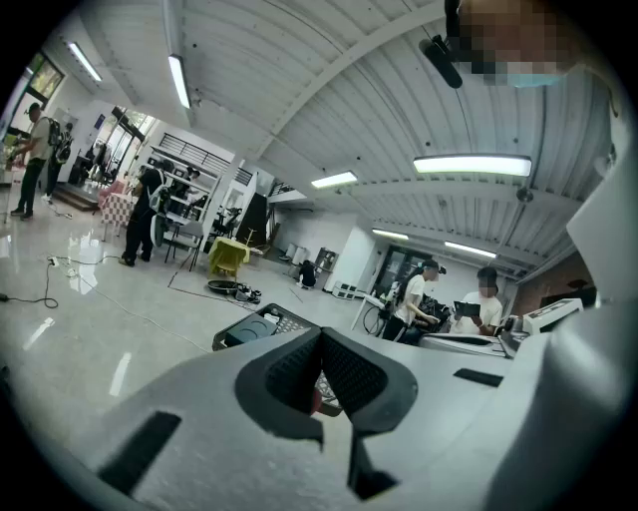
**Question:** Estimate the distance from the camera to the point at (421, 265).
**Answer:** ~5.4 ft

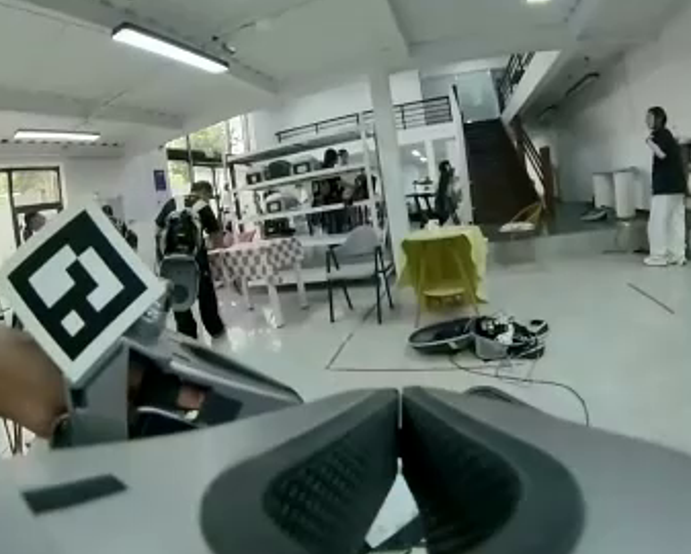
**Question:** Estimate the distance from the camera to the point at (445, 46).
**Answer:** ~10.1 ft

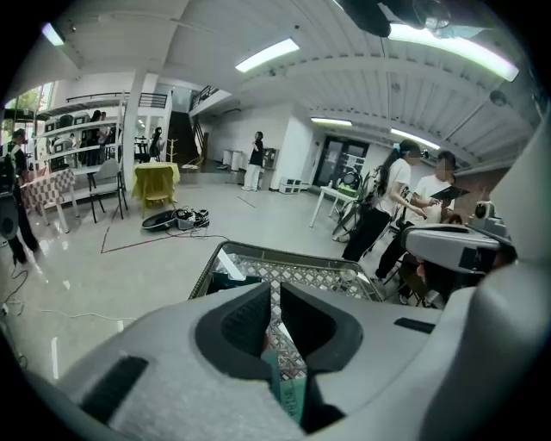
**Question:** Estimate the distance from the camera to the point at (276, 264).
**Answer:** ~1.6 ft

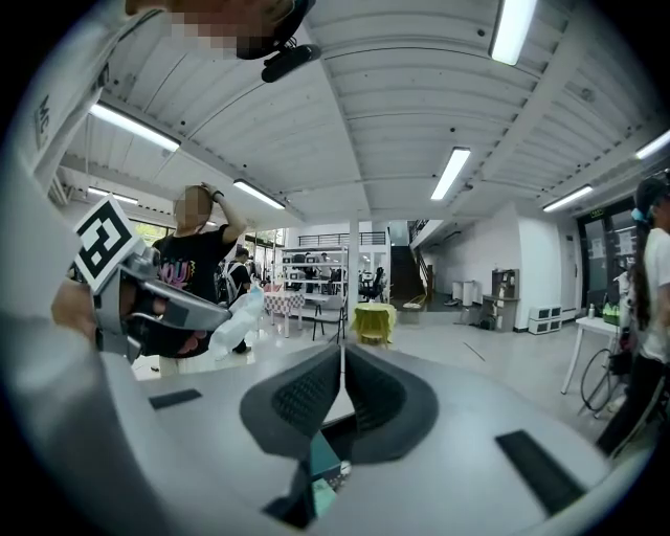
**Question:** Estimate the distance from the camera to the point at (423, 132).
**Answer:** ~4.8 ft

